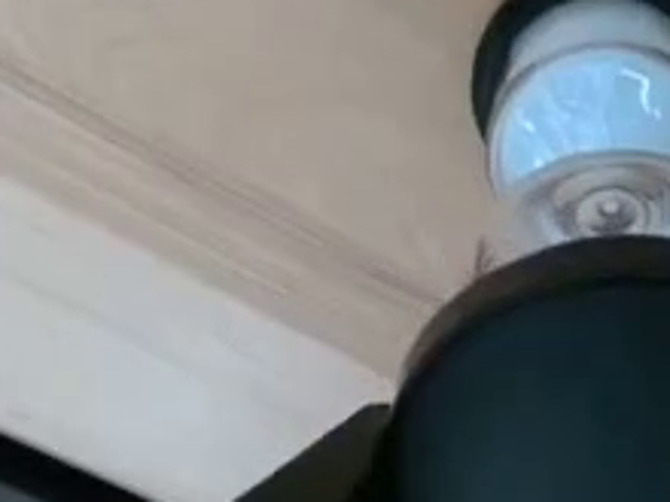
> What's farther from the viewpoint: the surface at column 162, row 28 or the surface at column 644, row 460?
The surface at column 162, row 28 sits farther back.
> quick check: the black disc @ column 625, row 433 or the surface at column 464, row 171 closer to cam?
The black disc @ column 625, row 433 is closer to the camera.
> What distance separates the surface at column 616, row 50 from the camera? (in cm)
14.9cm, roughly.
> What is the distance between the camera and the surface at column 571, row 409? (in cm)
Looks like 8.7cm.
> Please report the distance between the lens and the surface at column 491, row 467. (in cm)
That's 9.1cm.
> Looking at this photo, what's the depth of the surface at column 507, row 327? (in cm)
It's about 8.5cm away.
